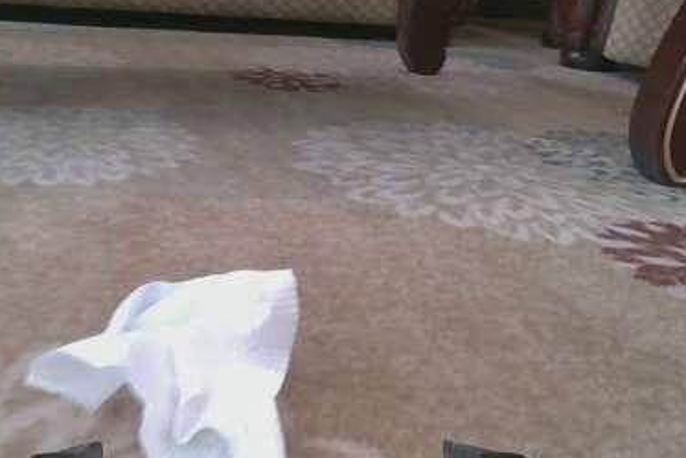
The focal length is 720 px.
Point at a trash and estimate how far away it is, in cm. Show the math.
Position in the image: (184, 368)
Opposite edges: (28, 385), (280, 392)
Size in the image = √((280 − 28)² + (392 − 385)²) = 252 px
True size ≈ 12.1 cm
Depth = focal length × true size ÷ size in the image = 720 × 12.1 ÷ 252 = 34.6 cm
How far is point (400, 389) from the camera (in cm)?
40.6
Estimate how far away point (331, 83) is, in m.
1.25
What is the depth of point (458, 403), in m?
0.40
